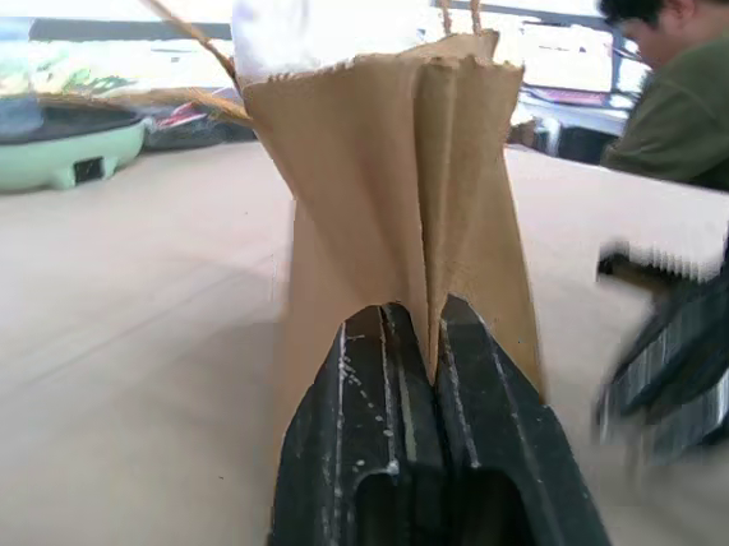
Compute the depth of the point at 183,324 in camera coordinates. I'd estimate 26.8 centimetres.
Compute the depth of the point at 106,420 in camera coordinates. I'd estimate 20.4 centimetres.
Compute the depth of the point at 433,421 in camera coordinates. I'd estimate 6.2 centimetres.
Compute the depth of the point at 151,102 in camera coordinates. I'd estimate 54.8 centimetres.
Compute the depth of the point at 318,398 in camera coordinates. I'd estimate 6.5 centimetres.
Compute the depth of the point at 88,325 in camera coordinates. I'd estimate 26.0 centimetres.
